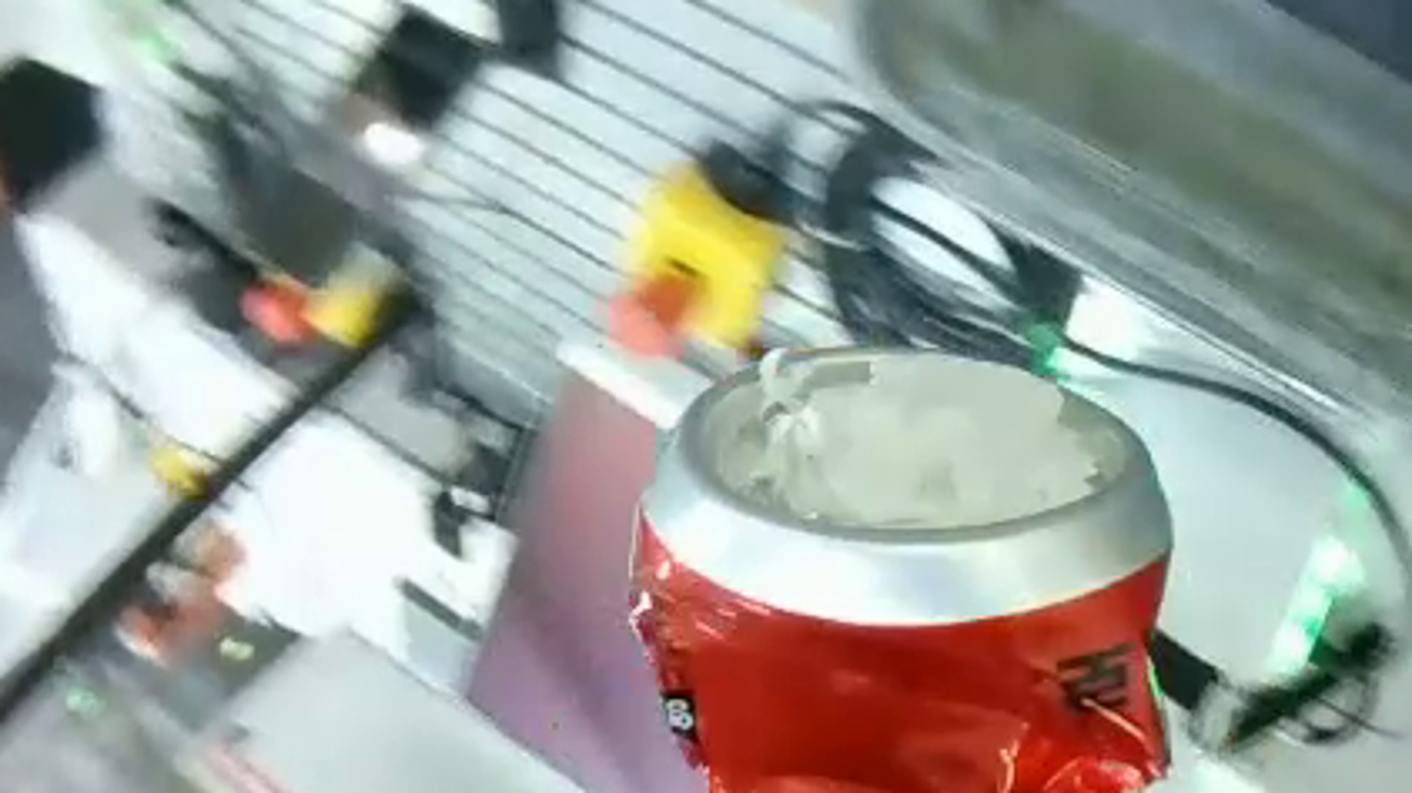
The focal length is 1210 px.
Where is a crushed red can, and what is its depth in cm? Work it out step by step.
Position in the image: (898, 764)
Edges: (711, 784), (1149, 784)
Apparent span = 1149 - 711 = 438 px
Actual span: about 4.2 cm
Distance = focal length * actual span / apparent span = 1210 * 4.2 / 438 = 11.6 cm
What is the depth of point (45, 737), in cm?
288.3
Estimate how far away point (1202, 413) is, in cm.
53.0
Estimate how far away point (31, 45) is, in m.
0.655
